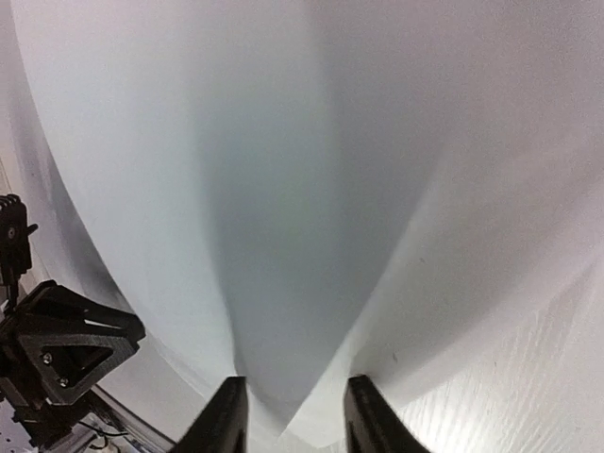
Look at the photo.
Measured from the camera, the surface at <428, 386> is 11 centimetres away.
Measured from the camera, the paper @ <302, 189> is 10 centimetres away.
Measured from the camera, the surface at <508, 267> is 8 centimetres away.
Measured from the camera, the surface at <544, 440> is 9 centimetres away.
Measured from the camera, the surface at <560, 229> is 7 centimetres away.
